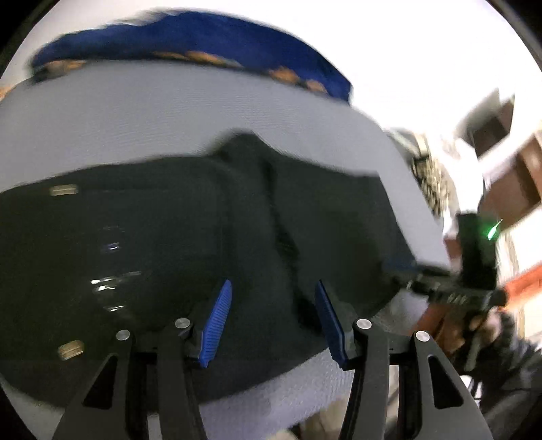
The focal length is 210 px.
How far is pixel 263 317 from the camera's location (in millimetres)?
161

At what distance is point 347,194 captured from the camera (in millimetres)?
296

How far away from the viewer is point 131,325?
0.359 ft

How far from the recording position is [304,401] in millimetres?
139

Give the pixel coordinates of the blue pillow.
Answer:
(190, 40)

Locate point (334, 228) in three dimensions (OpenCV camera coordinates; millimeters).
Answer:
(75, 0, 247)

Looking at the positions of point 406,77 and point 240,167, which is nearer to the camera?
point 240,167

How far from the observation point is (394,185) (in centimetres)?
42.4

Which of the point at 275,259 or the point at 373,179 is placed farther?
the point at 373,179

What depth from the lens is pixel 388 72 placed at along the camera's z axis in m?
0.486

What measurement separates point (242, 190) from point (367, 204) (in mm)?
214

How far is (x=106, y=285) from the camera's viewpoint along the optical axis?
0.360ft

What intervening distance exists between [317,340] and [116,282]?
17.6 centimetres

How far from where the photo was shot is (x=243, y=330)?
5.86 inches

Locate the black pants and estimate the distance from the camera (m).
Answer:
(169, 257), 0.144 m

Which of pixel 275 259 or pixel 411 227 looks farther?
pixel 411 227

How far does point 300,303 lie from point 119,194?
18.5 cm

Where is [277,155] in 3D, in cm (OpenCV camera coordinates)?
(0.7, -9.0, 24.7)

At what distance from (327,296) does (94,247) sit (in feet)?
0.524
